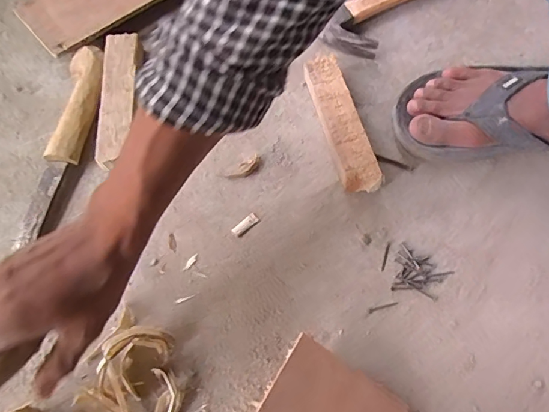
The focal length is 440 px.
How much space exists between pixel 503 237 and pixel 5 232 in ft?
1.710

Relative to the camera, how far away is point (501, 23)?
0.559 metres

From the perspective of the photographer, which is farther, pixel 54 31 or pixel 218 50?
pixel 54 31

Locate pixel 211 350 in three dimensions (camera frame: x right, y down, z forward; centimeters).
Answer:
(-6.0, 13.8, 41.9)

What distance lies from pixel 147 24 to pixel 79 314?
0.394 metres

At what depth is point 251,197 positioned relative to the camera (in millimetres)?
477

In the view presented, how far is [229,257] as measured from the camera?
45.2 cm

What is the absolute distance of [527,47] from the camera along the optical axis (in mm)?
546

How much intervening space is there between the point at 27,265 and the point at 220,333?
0.192 meters

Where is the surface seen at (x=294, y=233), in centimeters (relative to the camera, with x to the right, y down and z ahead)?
(2.1, 2.9, 46.1)

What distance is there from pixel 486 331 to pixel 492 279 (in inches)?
2.08

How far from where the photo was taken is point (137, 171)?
0.302 metres

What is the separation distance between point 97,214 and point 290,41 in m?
0.180

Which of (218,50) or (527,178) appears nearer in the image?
(218,50)

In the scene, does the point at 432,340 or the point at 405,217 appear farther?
the point at 405,217

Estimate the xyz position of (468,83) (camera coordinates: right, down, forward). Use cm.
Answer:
(21.8, -13.9, 49.6)

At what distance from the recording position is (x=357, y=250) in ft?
1.491

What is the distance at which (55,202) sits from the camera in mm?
462

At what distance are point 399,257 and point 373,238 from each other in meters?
0.032

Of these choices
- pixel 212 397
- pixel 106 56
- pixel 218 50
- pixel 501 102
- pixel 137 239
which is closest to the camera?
pixel 218 50

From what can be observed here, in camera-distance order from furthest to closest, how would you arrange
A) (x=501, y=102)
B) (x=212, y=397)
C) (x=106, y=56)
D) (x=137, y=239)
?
(x=106, y=56) → (x=501, y=102) → (x=212, y=397) → (x=137, y=239)

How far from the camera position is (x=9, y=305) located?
277 millimetres

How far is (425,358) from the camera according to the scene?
1.362 feet
